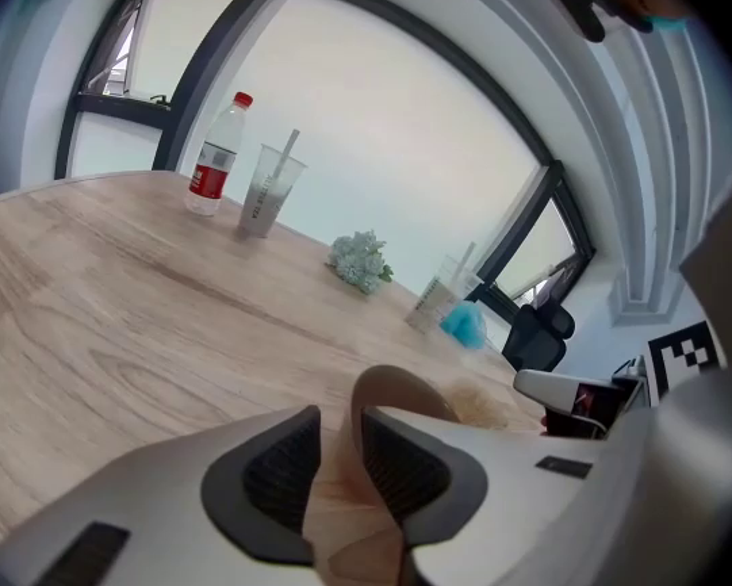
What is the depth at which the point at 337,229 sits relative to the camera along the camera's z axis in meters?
0.895

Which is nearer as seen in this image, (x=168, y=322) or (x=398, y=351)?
(x=168, y=322)

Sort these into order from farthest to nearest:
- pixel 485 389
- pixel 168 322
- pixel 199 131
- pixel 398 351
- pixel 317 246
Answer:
1. pixel 199 131
2. pixel 317 246
3. pixel 485 389
4. pixel 398 351
5. pixel 168 322

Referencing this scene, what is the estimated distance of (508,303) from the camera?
4.152 ft

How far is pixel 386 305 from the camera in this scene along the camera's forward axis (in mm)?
439

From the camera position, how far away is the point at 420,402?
0.456 feet

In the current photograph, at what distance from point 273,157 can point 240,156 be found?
619mm

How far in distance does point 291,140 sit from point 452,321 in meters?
0.557

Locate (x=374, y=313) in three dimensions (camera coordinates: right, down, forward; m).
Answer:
(0.015, 0.036, 0.365)

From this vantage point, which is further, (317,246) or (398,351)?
(317,246)

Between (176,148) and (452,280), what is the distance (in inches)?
42.42

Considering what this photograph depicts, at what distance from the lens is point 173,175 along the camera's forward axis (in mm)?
366

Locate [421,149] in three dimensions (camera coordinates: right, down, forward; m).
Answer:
(0.254, -0.625, 0.790)

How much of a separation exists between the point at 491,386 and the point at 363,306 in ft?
1.163

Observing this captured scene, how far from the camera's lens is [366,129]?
2.335ft

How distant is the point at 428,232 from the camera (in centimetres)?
98.3

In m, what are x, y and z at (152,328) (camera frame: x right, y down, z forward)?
(-0.156, 0.025, 0.102)

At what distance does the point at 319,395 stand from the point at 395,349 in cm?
16.5

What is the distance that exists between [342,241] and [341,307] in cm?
17.8

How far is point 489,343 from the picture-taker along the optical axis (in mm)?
811

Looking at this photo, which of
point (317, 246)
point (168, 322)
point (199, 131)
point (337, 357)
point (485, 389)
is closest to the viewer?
point (168, 322)

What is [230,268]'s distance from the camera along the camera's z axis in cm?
22.1

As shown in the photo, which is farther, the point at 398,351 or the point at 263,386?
the point at 398,351
